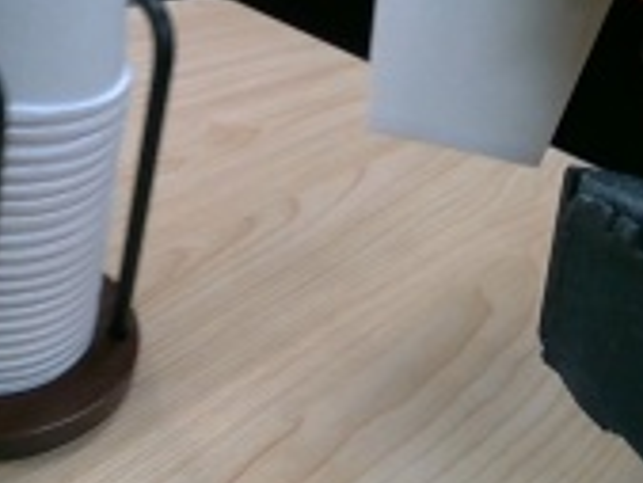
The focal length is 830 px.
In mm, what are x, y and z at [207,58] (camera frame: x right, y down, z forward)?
(-79, -125, 557)

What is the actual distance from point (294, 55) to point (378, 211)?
0.211 meters

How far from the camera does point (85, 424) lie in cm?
25.4

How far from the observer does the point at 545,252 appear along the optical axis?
44.4 centimetres

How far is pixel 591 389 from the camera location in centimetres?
10.1

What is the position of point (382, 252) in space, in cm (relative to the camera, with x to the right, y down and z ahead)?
(2.7, 0.5, 40.2)

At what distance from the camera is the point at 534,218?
474 mm

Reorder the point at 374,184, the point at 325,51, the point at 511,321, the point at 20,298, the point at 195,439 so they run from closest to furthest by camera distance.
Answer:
the point at 20,298 → the point at 195,439 → the point at 511,321 → the point at 374,184 → the point at 325,51

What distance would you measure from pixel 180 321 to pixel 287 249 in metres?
0.079

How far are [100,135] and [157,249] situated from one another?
13.8 centimetres

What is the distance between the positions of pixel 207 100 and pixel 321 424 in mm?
260

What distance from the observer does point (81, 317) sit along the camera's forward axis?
255 millimetres

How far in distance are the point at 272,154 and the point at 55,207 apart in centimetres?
24.8

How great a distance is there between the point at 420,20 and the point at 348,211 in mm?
194

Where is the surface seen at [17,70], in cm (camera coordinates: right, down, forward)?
(-7.4, -4.2, 19.1)

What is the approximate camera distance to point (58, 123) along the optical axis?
0.204 m

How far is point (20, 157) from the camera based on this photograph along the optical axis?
202 millimetres

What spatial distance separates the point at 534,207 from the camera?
1.597 feet

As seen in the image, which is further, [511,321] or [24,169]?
[511,321]

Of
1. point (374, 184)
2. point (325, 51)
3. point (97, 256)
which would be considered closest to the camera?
point (97, 256)

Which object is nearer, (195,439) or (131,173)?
(195,439)

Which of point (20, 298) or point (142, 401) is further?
point (142, 401)

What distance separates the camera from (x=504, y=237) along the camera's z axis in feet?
1.461
